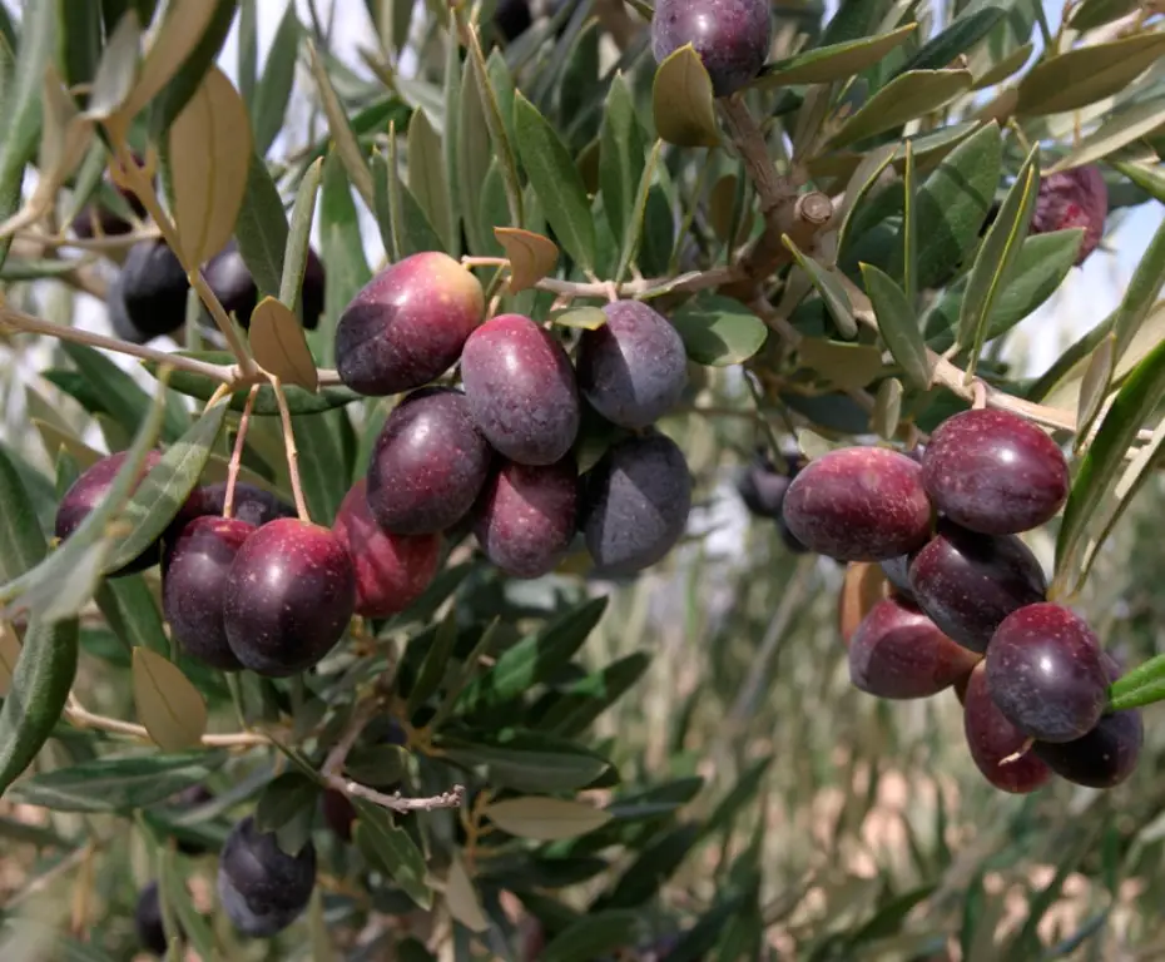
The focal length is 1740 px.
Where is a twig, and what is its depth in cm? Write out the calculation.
Pixel: (142, 733)
Endpoints: (64, 715), (269, 743)
Size in pixels = √((269 − 64)² + (743 − 715)²) = 207 px
Physical size ≈ 4.0 cm
Distance = focal length × physical size ÷ size in pixels = 1740 × 4.0 ÷ 207 = 33.6 cm
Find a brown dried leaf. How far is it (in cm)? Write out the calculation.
Pixel: (209, 167)
Endpoints: (199, 262), (217, 69)
Size in pixels = √((217 − 199)² + (262 − 69)²) = 194 px
Physical size ≈ 2.8 cm
Distance = focal length × physical size ÷ size in pixels = 1740 × 2.8 ÷ 194 = 25.1 cm
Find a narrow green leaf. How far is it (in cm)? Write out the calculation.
Pixel: (997, 256)
Endpoints: (970, 371), (1037, 145)
Size in pixels = √((1037 − 970)² + (371 − 145)²) = 236 px
Physical size ≈ 3.7 cm
Distance = focal length × physical size ÷ size in pixels = 1740 × 3.7 ÷ 236 = 27.3 cm
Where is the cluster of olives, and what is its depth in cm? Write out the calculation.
Pixel: (971, 594)
Endpoints: (877, 447), (1091, 786)
Size in pixels = √((1091 − 877)² + (786 − 447)²) = 401 px
Physical size ≈ 6.0 cm
Distance = focal length × physical size ÷ size in pixels = 1740 × 6.0 ÷ 401 = 26.0 cm
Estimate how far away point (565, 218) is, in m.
0.306
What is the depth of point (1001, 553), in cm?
26.2
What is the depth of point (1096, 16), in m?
0.321
